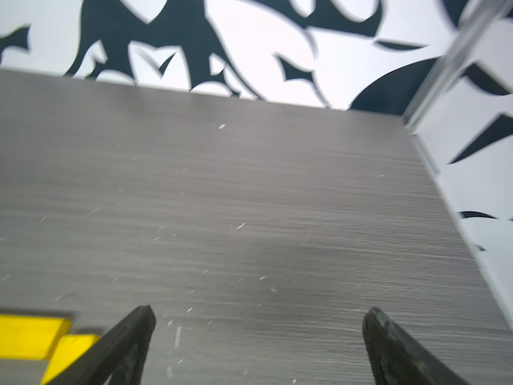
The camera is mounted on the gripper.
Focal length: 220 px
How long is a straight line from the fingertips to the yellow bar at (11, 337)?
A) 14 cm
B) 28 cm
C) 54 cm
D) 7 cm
B)
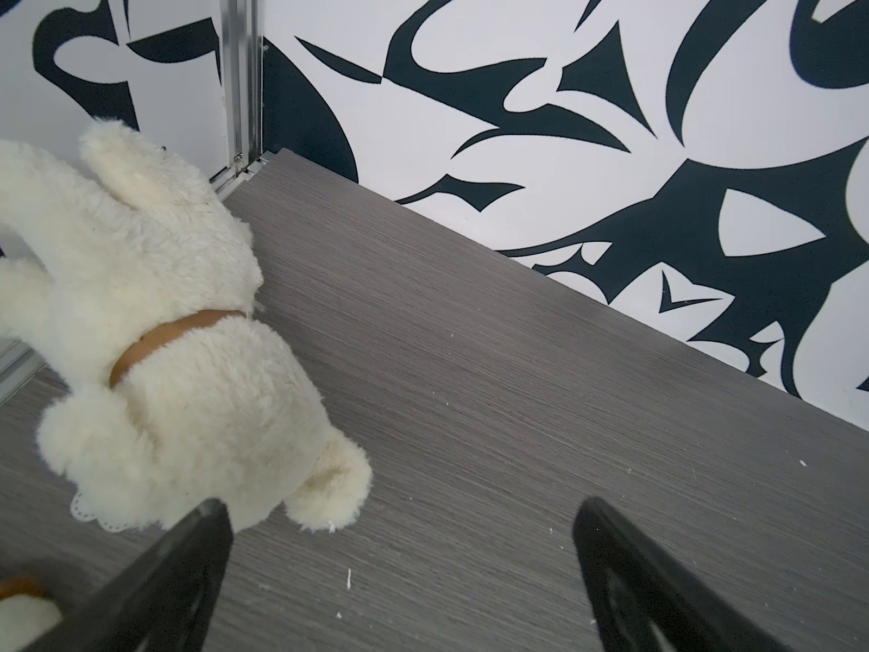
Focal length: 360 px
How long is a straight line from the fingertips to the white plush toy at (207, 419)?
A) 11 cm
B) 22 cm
A)
